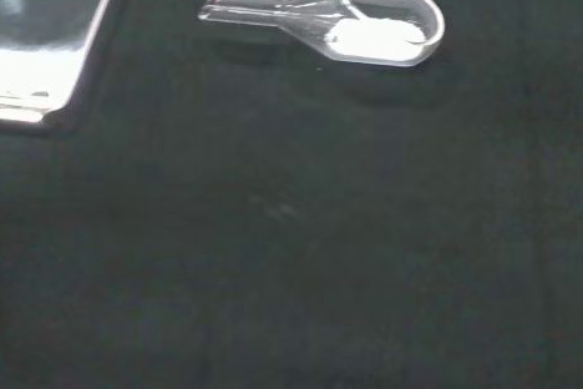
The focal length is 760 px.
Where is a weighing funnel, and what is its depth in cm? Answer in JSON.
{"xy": [361, 31], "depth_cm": 33.7}
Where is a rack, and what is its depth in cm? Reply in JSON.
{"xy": [13, 34], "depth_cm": 34.5}
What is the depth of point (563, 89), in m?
0.330
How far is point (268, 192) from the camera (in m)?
0.300
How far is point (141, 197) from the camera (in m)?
0.300
